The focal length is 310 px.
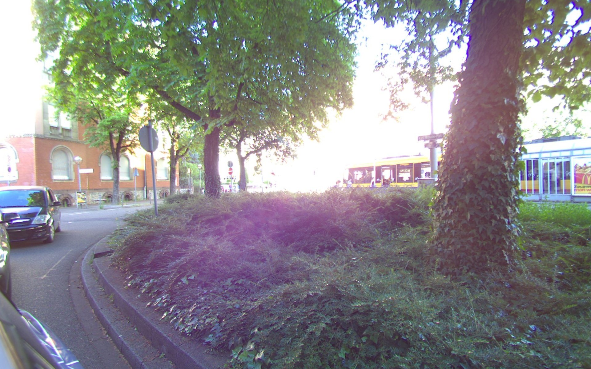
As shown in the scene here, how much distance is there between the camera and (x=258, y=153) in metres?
22.8

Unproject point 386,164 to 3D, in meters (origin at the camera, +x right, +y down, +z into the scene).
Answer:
(8.54, -1.64, 27.48)

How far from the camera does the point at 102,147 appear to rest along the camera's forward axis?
28164 mm

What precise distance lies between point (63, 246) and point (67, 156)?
21033mm

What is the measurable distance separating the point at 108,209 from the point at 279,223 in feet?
70.3

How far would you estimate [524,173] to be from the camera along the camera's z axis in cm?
296

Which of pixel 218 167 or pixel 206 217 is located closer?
pixel 206 217

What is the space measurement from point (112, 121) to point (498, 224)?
2453 cm

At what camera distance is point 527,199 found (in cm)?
305

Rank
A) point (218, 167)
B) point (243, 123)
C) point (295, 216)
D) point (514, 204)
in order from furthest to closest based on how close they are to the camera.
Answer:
point (218, 167)
point (243, 123)
point (295, 216)
point (514, 204)

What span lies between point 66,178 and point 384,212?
2718cm

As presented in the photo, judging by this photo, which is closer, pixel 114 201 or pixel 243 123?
pixel 243 123

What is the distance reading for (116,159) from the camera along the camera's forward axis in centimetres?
2557

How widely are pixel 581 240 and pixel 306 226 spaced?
13.0 feet

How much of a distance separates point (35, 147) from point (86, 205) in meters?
5.30

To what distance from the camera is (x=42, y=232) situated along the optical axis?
804 centimetres

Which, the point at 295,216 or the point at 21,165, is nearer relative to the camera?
the point at 295,216

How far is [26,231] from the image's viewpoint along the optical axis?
306 inches

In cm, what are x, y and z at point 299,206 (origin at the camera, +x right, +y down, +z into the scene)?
(16, 42, 584)

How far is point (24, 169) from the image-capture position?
2196 centimetres

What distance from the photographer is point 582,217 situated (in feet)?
16.1

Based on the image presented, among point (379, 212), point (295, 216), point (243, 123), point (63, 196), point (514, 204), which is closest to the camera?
point (514, 204)

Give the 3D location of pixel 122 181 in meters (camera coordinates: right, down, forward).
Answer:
(-16.56, -0.17, 30.21)
